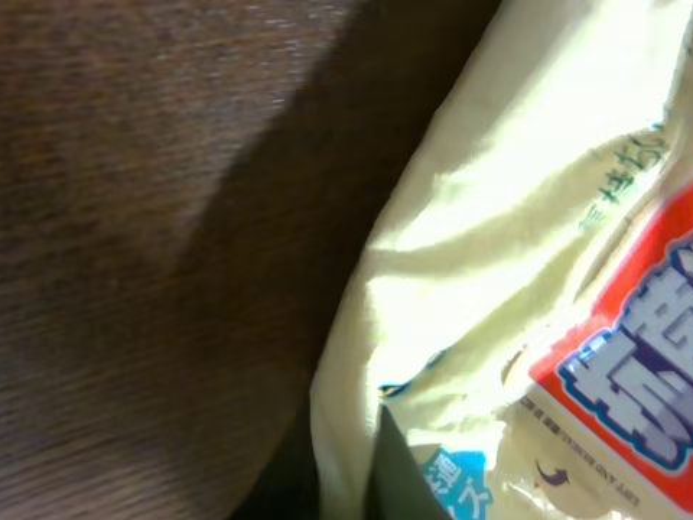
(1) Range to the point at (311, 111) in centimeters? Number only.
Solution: 7.8
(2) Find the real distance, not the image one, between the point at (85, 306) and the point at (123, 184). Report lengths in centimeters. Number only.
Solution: 2.1
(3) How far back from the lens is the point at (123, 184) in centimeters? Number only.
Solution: 7.1
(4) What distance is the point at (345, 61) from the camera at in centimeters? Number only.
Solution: 7.8
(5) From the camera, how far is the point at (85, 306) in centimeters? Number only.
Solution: 7.5
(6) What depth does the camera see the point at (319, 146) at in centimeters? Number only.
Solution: 8.1
